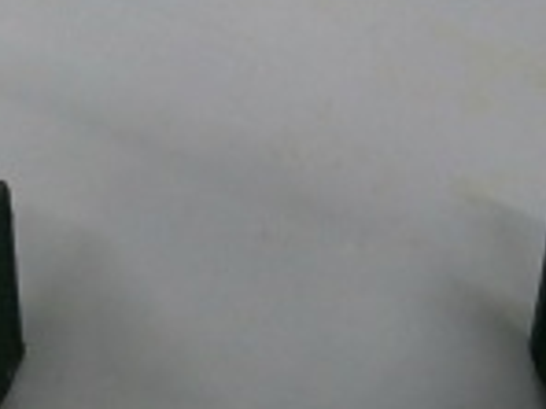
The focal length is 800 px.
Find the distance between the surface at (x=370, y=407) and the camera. It's roughly 103 mm from the lens.
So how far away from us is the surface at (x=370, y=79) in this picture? About 128 mm.
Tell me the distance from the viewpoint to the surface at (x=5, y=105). 120 mm, roughly.
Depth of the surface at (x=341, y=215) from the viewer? The surface at (x=341, y=215) sits about 116 mm away.
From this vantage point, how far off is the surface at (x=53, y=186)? 114 mm.
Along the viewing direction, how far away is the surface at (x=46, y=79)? It's about 123 mm away.
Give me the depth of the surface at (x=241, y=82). I'd say 126 mm.
